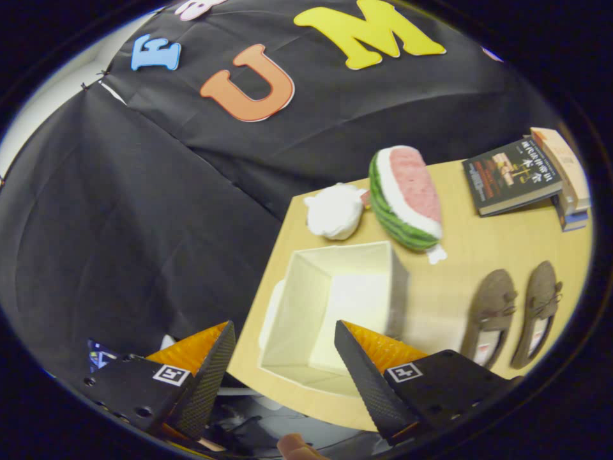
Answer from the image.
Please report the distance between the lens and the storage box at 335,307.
approx. 45.5 cm

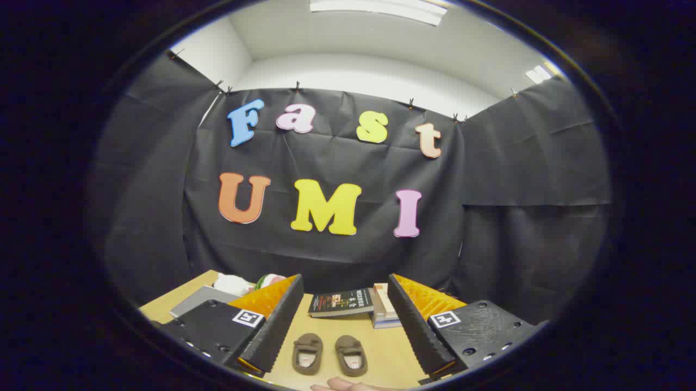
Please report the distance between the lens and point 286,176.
approx. 92.2 cm

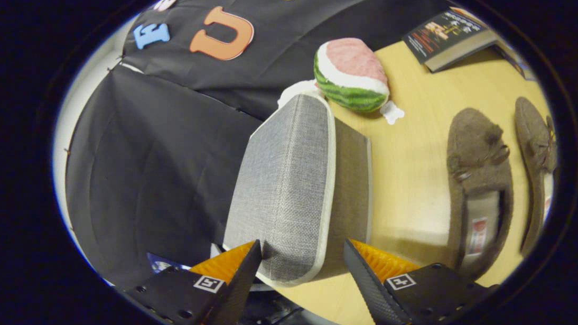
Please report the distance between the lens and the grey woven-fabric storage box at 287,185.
approx. 15.8 cm

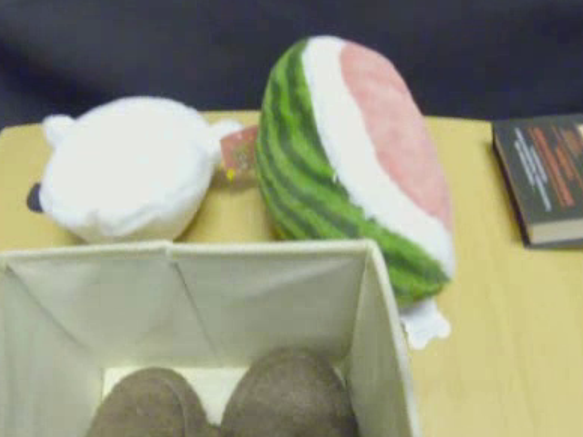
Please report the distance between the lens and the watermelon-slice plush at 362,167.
approx. 32.4 cm

